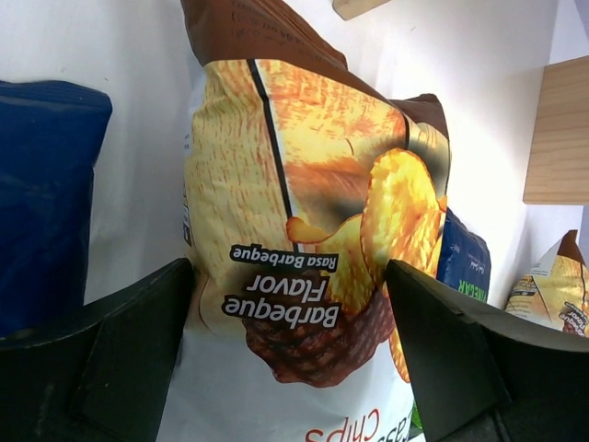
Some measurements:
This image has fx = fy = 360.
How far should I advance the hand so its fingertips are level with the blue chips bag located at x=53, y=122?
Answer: That'd be 0.9 in.
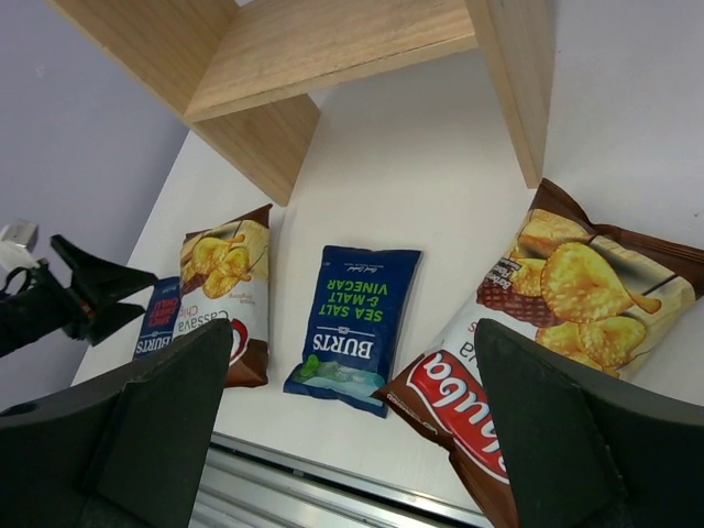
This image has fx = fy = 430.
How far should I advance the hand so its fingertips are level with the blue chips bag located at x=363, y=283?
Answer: That'd be 9.4 in.
